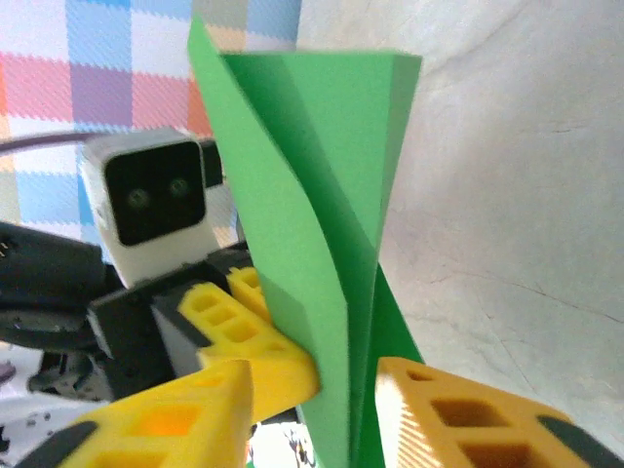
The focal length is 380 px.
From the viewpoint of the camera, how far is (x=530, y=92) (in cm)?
20.1

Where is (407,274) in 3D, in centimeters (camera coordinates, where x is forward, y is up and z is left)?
(30.5, -3.1, -7.9)

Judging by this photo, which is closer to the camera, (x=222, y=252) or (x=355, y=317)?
(x=355, y=317)

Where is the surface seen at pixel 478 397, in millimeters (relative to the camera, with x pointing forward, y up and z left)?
(70, -30, -31)

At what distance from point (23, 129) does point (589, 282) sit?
2.348 feet

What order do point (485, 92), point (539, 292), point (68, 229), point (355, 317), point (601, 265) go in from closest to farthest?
1. point (355, 317)
2. point (601, 265)
3. point (539, 292)
4. point (485, 92)
5. point (68, 229)

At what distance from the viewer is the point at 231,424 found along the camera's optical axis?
0.239 feet

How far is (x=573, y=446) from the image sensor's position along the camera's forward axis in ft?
0.18

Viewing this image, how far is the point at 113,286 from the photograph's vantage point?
0.23m

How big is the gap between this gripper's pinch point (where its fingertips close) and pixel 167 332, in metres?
0.08

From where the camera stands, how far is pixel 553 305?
0.19m

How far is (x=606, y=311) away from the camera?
0.537 ft

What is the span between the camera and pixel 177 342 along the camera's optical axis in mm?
139

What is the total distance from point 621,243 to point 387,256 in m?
0.19

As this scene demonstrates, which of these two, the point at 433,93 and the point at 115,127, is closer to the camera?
the point at 433,93

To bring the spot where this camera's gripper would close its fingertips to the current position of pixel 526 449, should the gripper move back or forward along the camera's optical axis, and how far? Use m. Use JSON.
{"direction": "back", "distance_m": 0.036}

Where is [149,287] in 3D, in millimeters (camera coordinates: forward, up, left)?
(163, -22, 67)

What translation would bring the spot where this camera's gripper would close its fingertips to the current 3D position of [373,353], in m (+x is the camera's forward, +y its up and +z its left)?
(0.031, -0.003, -0.020)

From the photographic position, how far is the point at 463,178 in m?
0.25

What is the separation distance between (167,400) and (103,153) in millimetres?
103

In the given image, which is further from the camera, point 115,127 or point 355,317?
point 115,127

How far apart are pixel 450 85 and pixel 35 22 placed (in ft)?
1.95

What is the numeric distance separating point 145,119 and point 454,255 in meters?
0.56

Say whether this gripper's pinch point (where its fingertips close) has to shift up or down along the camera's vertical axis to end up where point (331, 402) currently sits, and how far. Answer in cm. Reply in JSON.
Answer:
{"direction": "down", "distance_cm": 1.8}

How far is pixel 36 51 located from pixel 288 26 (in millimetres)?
379

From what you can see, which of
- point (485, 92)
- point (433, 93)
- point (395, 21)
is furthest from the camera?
point (395, 21)

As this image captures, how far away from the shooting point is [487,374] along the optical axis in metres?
0.23
